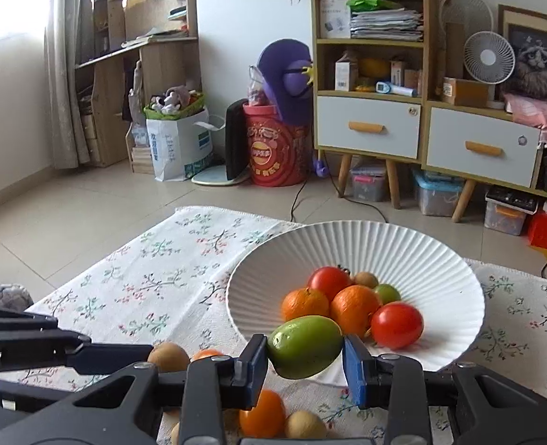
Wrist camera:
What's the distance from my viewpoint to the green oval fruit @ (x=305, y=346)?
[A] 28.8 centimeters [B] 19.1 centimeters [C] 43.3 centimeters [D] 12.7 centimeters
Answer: D
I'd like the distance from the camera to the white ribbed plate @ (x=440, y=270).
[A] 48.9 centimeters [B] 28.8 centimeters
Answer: B
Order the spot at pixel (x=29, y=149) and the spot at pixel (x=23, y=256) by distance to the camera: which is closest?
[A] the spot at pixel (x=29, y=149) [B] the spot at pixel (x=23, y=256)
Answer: B
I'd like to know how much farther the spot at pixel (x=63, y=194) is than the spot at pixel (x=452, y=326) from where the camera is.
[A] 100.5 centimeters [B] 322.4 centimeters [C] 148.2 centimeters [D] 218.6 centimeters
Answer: C
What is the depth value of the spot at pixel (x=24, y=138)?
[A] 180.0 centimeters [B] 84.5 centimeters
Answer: A
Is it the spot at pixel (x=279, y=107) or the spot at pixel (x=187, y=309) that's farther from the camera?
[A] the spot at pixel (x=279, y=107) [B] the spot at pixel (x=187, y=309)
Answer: A
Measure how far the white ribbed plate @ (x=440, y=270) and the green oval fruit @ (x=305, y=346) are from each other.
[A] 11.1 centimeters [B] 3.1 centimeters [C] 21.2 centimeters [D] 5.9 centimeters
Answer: C
